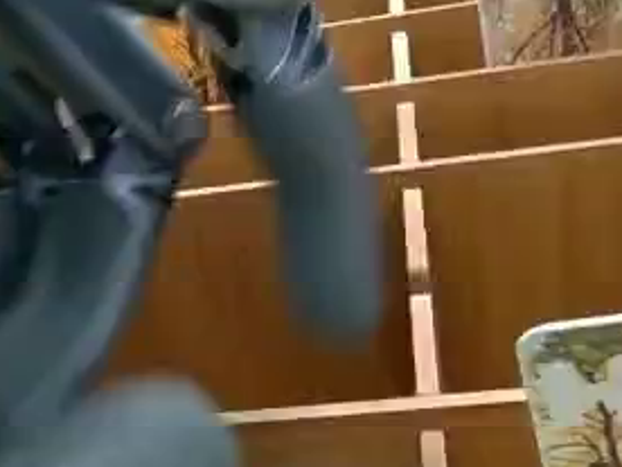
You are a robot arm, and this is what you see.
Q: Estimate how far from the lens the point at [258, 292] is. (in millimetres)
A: 184 mm
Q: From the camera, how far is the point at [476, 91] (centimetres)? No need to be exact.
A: 19 cm
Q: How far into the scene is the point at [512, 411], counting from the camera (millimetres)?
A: 135 mm
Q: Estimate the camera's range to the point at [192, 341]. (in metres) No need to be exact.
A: 0.19 m
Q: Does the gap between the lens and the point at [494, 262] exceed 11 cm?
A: yes
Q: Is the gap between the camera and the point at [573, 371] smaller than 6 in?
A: yes
